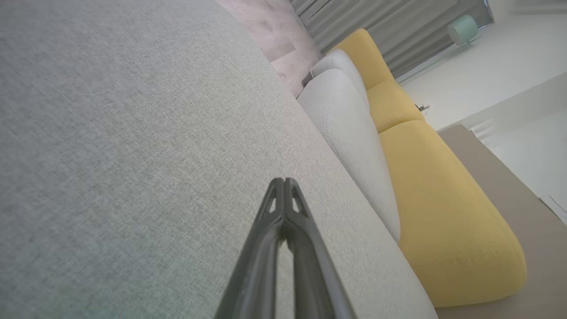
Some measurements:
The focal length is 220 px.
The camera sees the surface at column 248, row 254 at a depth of 6.4 cm.
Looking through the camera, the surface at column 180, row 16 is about 23.7 cm away.
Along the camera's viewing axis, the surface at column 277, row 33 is 182.0 cm out.
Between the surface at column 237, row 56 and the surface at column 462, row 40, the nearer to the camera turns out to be the surface at column 237, row 56.
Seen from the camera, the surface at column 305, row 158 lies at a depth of 30.4 cm.
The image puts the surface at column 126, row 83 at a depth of 14.9 cm.
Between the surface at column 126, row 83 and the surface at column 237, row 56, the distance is 17.6 cm.
